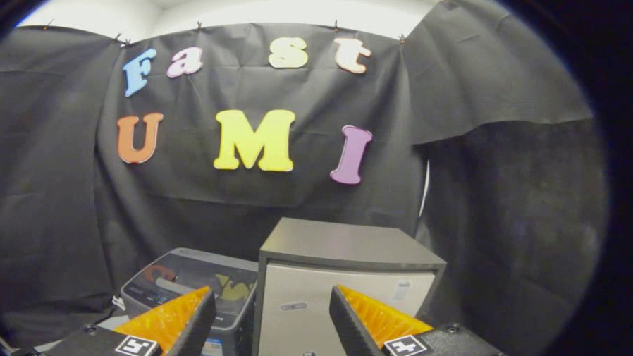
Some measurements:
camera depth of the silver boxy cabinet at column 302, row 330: 343 mm
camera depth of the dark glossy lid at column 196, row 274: 575 mm
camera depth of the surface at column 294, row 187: 986 mm
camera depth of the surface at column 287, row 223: 606 mm
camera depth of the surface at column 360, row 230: 604 mm
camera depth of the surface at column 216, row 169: 959 mm
